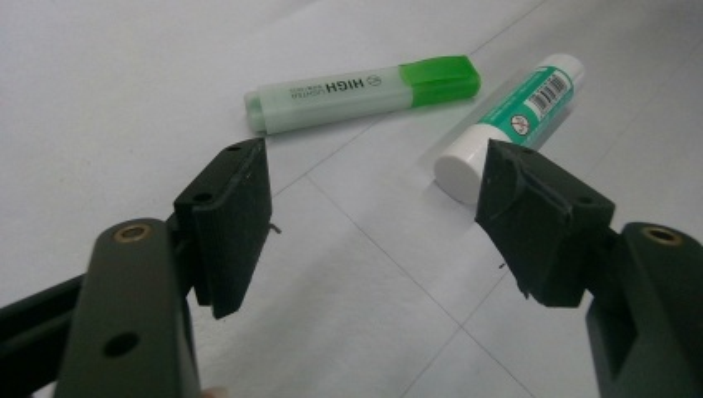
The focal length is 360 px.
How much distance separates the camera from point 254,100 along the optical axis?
17.0 cm

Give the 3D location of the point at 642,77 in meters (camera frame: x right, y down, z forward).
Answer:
(0.173, -0.073, 0.213)

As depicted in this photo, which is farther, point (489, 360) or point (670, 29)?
point (670, 29)

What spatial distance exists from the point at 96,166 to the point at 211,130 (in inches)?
2.08

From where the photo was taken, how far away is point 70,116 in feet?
0.58

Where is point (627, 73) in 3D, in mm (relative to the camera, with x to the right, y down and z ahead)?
(165, -75, 214)

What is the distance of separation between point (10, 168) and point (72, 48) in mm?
81

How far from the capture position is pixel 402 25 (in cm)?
22.5

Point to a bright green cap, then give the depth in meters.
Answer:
[441, 82], 0.183 meters

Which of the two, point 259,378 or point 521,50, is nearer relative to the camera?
point 259,378

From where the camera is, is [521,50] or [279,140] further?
[521,50]

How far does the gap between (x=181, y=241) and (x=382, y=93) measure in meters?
0.13

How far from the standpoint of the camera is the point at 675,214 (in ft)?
0.54

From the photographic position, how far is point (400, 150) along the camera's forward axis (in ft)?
0.58

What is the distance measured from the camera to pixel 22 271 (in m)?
0.14

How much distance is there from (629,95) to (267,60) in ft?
0.68

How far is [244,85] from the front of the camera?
19.3cm

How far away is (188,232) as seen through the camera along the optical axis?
80mm
